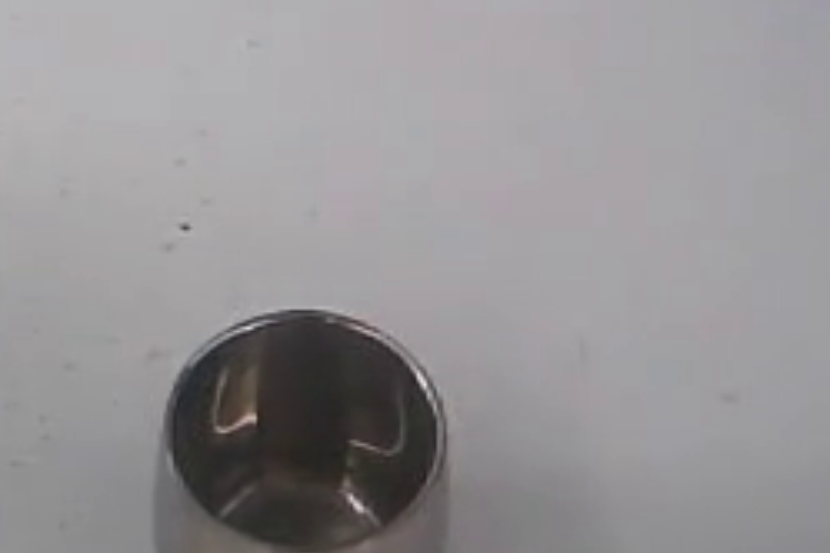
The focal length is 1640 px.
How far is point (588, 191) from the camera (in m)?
0.528
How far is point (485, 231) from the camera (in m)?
0.519
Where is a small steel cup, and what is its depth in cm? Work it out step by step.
Pixel: (305, 434)
Edge pixels: (167, 401), (445, 530)
Apparent size = sqrt((445 - 167)^2 + (530 - 401)^2) = 306 px
Real size ≈ 7.4 cm
Distance = focal length * real size / apparent size = 1640 * 7.4 / 306 = 39.7 cm
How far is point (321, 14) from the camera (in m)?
0.583
